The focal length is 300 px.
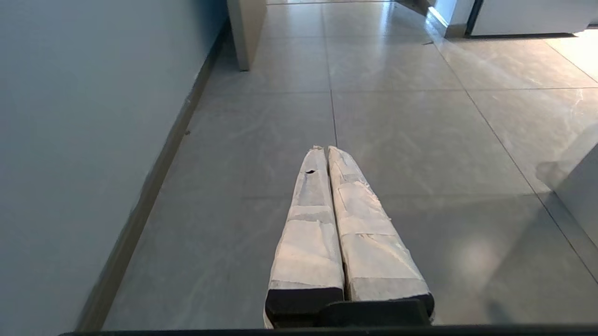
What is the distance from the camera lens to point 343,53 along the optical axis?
165.4cm

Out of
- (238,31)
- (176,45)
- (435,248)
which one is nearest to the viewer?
(435,248)

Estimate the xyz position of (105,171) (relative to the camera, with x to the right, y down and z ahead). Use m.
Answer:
(-0.475, -0.005, 0.745)

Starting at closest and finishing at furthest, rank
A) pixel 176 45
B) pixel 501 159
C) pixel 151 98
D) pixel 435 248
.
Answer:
1. pixel 435 248
2. pixel 151 98
3. pixel 501 159
4. pixel 176 45

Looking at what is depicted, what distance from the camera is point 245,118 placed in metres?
1.262

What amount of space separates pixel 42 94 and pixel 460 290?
0.996 metres

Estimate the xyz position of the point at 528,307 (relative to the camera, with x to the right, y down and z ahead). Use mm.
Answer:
(543, 317, 717)

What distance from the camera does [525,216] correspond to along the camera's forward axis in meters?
0.894

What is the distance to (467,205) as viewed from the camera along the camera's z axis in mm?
930

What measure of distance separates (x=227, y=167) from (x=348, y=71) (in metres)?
0.827

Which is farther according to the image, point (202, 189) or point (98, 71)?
point (202, 189)

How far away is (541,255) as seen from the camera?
2.653 feet

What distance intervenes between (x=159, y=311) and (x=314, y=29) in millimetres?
1757

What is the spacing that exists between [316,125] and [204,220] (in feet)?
1.893

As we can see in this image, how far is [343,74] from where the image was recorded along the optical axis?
59.08 inches

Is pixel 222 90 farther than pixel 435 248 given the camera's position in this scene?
Yes

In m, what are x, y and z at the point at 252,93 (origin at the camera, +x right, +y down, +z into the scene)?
(-0.217, -0.370, 1.400)

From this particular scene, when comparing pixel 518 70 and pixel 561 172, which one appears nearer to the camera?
pixel 561 172

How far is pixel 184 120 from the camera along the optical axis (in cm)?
120.8

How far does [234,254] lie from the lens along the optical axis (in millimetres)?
832

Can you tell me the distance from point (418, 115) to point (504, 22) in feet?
3.208

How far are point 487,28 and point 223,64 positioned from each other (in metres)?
1.475

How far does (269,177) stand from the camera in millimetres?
1029
